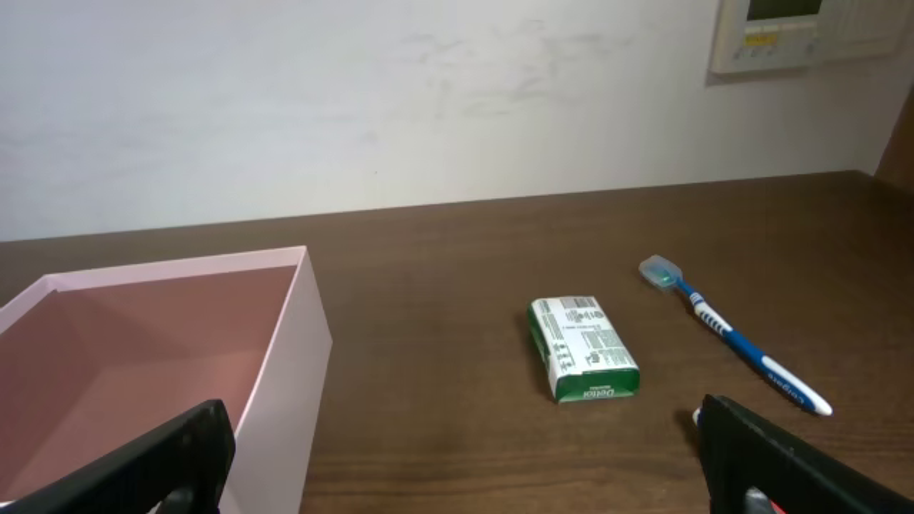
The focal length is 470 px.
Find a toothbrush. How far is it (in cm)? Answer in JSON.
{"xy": [661, 271], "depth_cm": 42.1}
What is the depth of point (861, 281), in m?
0.407
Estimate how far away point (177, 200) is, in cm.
61.4
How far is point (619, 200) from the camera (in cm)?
59.9
